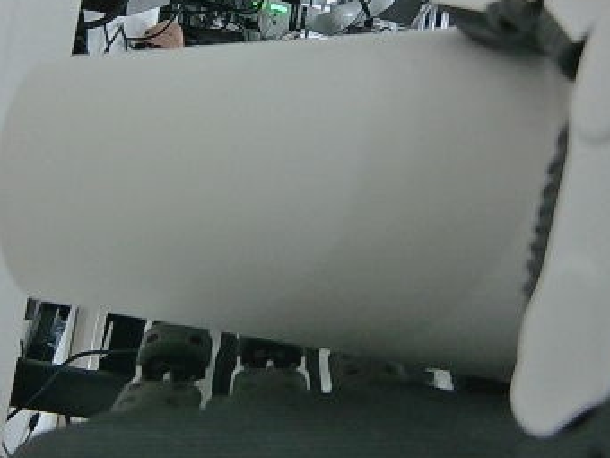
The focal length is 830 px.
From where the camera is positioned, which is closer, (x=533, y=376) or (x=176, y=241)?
(x=533, y=376)

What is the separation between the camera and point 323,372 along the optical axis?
18.3 centimetres

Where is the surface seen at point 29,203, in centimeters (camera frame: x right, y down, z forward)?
(-5.5, -0.5, 16.6)

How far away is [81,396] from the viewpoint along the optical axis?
58.9 cm

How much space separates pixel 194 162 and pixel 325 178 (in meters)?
0.026

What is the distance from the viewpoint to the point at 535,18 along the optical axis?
11.9cm

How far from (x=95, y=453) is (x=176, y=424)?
13 millimetres

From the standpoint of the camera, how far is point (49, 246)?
0.552 feet

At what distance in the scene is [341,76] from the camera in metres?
0.143

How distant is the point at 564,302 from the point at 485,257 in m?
0.029

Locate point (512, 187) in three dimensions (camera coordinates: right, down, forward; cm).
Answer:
(3.2, -0.6, 12.9)

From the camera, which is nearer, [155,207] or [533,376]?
[533,376]

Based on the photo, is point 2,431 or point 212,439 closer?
point 212,439

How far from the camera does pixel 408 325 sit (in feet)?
0.465

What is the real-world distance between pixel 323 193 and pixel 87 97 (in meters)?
0.057

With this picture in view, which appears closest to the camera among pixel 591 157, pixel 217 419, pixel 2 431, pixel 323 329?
pixel 591 157

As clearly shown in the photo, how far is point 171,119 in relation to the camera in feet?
0.501

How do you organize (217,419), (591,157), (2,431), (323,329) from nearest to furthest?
1. (591,157)
2. (217,419)
3. (323,329)
4. (2,431)

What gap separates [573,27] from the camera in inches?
4.30

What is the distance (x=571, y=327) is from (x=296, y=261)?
0.053 meters

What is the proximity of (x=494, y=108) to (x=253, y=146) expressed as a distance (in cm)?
4.1

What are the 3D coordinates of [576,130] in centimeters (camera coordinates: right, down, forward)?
(3.5, -1.3, 10.7)

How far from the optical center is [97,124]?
0.160m
